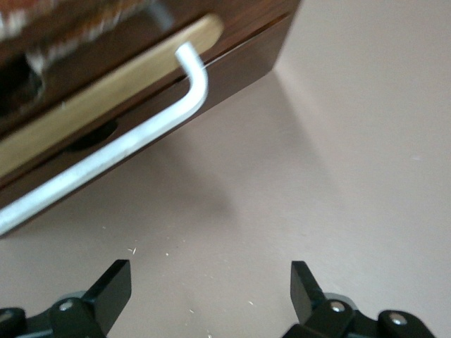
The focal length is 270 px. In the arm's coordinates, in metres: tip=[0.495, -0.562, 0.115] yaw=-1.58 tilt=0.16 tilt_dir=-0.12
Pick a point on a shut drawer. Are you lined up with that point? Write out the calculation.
Shut drawer: pixel (106, 98)
Spot straight below the gripper: (216, 238)
Gap right in the picture: about -0.052 m
Gap up in the picture: about 0.100 m
Picture right, in the arm's axes = (cos(yaw), sin(yaw)) = (cos(-1.58), sin(-1.58)) = (-0.009, -1.000)
Picture up, in the arm's axes = (-sin(yaw), cos(yaw)) = (1.000, -0.009)
Move = gap right * picture right + gap up * picture up = -0.052 * (-0.009, -1.000) + 0.100 * (1.000, -0.009) = (0.100, 0.051) m
New position = tip + move = (0.495, -0.562) + (0.100, 0.051) = (0.595, -0.511) m
Distance to move = sqrt(0.100^2 + 0.051^2) = 0.112 m
Lined up (within 0.02 m)? 0.112 >= 0.02, so no
